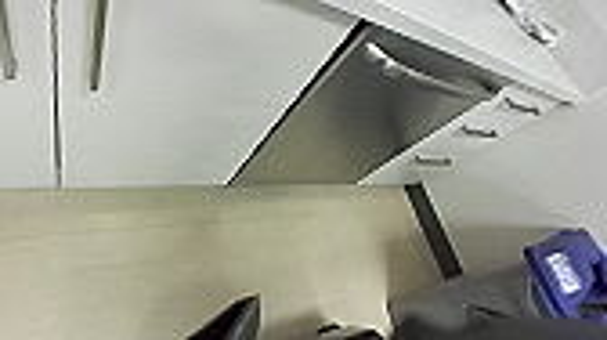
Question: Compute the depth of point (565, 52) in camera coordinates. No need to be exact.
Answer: Looking through the camera, point (565, 52) is about 124 cm away.

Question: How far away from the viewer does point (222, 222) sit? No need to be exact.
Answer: From the lens, point (222, 222) is about 118 cm away.

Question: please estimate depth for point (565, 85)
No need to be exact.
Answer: The range from the camera to point (565, 85) is 111 cm.

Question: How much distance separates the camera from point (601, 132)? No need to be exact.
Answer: The distance between the lens and point (601, 132) is 118 cm.

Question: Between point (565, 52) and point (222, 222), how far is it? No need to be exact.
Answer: distance from point (222, 222) to point (565, 52) is roughly 144 cm

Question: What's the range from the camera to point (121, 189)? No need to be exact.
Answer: Point (121, 189) lies at roughly 105 cm from the camera.

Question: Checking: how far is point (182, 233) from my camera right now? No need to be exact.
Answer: The distance between the lens and point (182, 233) is 108 cm.

